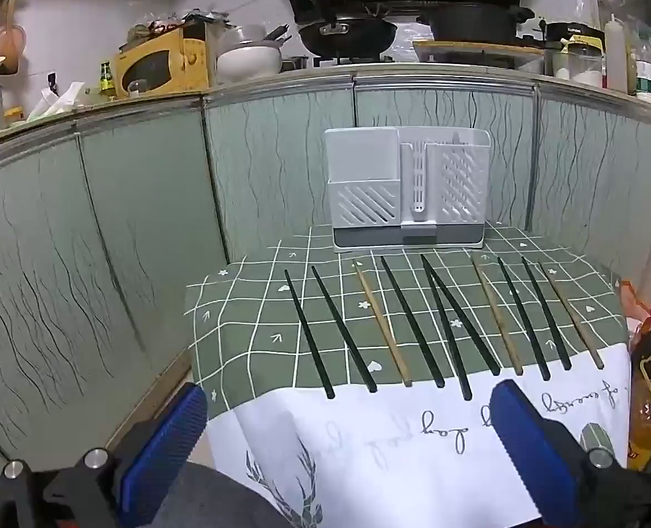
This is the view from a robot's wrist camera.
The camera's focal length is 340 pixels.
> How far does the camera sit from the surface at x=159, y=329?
0.818 m
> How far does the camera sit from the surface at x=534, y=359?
0.284 m
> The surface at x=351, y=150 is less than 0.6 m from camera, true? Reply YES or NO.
YES
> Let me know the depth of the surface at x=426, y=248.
0.514 m
